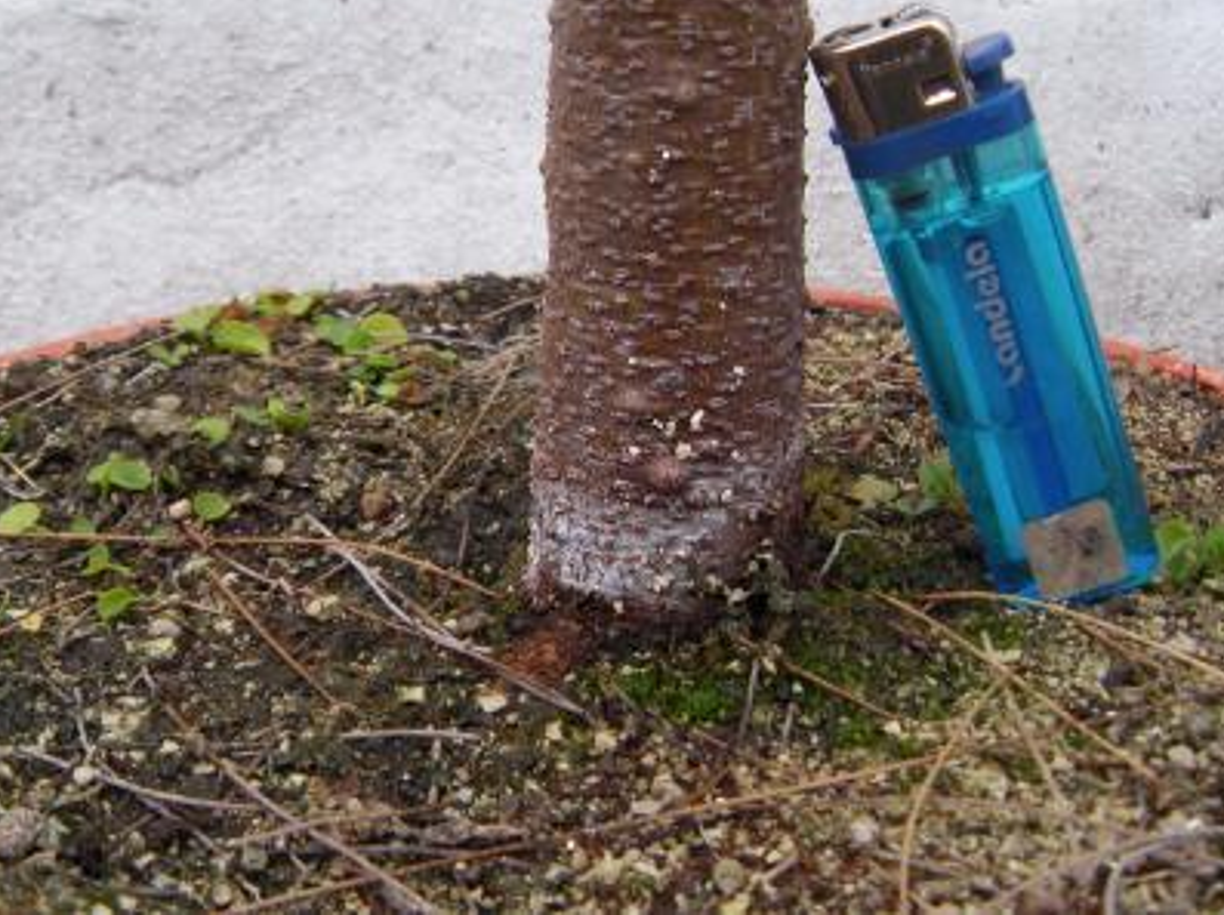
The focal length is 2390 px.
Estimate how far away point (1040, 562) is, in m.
0.32
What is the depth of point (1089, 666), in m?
0.31
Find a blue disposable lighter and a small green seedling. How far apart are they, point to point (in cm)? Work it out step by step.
Blue disposable lighter: pixel (991, 303), depth: about 31.2 cm
Small green seedling: pixel (1222, 562), depth: about 33.0 cm
Offset across the image: about 5.0 cm
Depth offset = 33.0 - 31.2 = 1.8 cm
Distance = sqrt(offset across the image^2 + depth offset^2) = sqrt(5.0^2 + 1.8^2) = 5.3 cm
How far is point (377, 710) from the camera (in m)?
0.32
